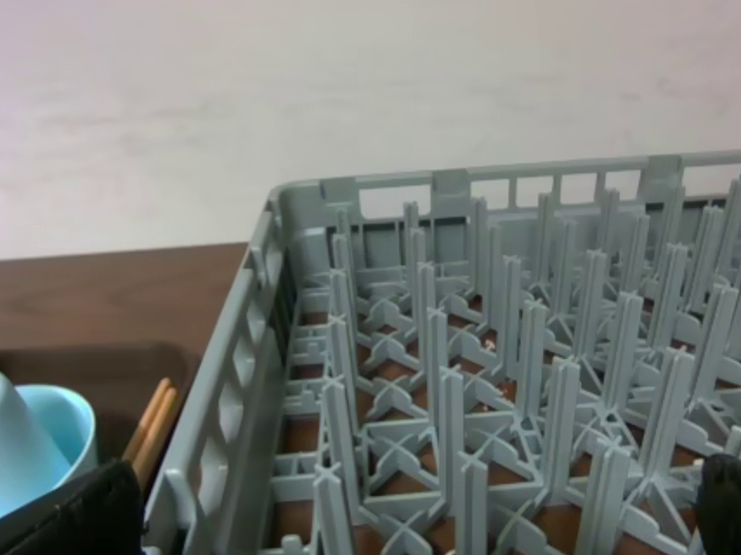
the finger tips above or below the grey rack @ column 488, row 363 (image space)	below
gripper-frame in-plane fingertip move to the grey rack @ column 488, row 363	2.1 inches right and 5.1 inches down
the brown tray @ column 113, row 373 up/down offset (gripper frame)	5.9 inches down
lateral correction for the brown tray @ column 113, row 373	8.6 inches left
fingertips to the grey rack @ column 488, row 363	11.9 inches
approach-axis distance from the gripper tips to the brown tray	11.0 inches
